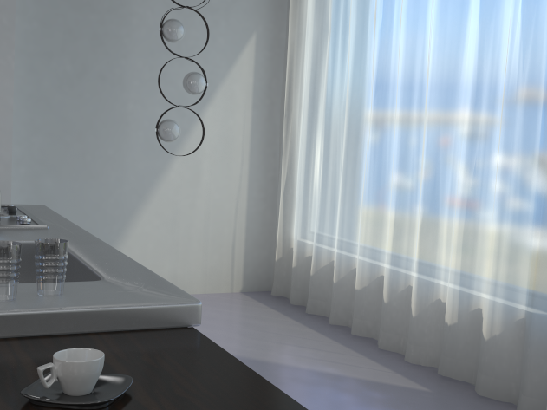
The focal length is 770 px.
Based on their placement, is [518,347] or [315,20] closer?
[518,347]

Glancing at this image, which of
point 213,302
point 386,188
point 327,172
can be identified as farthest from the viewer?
point 213,302

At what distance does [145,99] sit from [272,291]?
1.82 m

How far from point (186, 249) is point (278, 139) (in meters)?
1.19

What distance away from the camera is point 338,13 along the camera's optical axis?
17.9 ft

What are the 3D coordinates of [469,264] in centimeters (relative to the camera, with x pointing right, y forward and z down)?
(107, 412, 33)

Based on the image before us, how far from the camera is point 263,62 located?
6.34 meters

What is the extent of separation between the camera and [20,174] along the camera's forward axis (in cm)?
564

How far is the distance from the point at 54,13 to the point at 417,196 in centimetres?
294

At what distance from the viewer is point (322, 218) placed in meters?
5.59

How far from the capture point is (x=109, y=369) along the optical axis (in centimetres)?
138

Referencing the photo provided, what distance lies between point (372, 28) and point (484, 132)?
1404 mm

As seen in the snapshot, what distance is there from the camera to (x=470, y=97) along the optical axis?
4.09 m

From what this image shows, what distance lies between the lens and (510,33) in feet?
12.5

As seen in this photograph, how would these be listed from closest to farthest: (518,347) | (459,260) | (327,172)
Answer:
(518,347), (459,260), (327,172)

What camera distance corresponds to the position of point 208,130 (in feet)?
20.3

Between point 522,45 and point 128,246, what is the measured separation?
3.45 metres

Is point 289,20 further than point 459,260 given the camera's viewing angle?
Yes

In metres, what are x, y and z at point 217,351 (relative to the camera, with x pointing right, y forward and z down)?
(-0.11, 1.53, 0.29)

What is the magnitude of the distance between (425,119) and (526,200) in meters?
0.96

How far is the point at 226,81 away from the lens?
20.4 feet

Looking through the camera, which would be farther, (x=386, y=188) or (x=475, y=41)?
(x=386, y=188)

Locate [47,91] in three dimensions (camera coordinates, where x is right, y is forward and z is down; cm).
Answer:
(-162, 566, -81)
